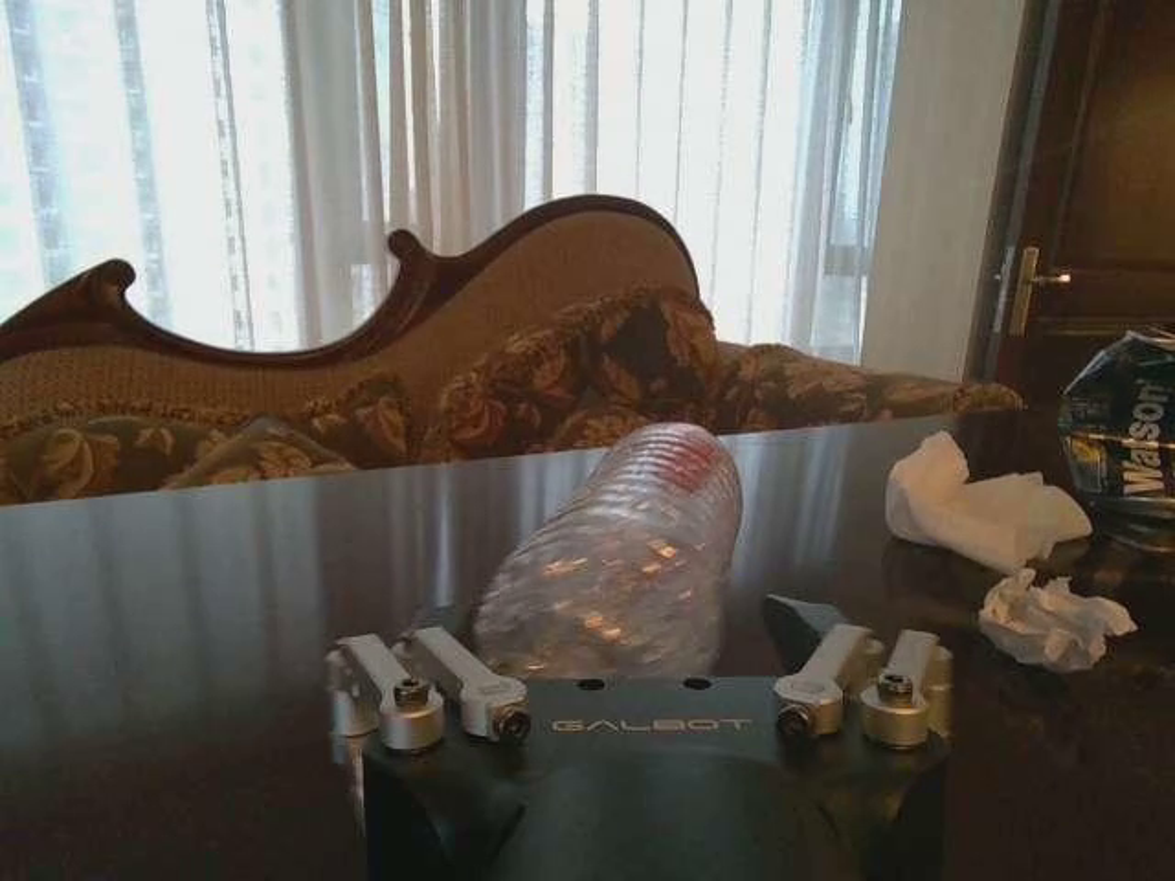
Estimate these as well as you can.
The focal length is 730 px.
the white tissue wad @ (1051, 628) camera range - 24.2 cm
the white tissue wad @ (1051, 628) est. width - 2.6 cm
